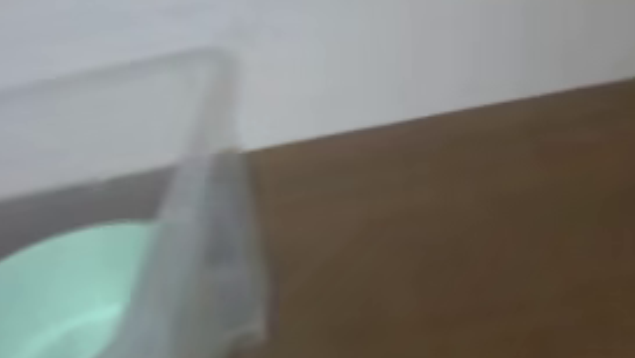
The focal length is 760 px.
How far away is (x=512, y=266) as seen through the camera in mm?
409

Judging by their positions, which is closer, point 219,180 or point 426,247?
point 219,180

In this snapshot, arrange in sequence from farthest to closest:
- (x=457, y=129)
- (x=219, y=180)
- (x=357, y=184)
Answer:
(x=457, y=129)
(x=357, y=184)
(x=219, y=180)

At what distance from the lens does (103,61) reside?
61.8 cm

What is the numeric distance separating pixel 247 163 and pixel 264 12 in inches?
4.64

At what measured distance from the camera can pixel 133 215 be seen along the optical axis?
18.12 inches

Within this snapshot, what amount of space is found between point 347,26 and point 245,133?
0.125m

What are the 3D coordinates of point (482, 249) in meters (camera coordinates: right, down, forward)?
(0.097, 0.041, 0.429)

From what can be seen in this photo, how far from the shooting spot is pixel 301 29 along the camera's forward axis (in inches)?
23.45

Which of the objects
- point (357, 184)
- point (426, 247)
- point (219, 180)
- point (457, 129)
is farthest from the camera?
point (457, 129)

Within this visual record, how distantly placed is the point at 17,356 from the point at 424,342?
20.0cm

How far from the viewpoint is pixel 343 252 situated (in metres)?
0.462

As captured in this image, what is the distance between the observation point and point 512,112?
58.5 centimetres

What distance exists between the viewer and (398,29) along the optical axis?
0.590m

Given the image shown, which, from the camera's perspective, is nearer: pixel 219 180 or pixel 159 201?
pixel 219 180

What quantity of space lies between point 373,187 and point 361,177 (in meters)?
0.020

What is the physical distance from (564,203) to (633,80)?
0.643 ft

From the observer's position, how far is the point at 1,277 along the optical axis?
39.4 cm

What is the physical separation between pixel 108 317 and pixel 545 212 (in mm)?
255

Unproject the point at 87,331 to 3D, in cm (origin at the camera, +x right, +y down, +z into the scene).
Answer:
(-11.5, 7.8, 40.2)

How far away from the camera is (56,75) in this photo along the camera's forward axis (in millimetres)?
626

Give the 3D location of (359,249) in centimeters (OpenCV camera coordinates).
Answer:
(2.7, 4.3, 46.0)
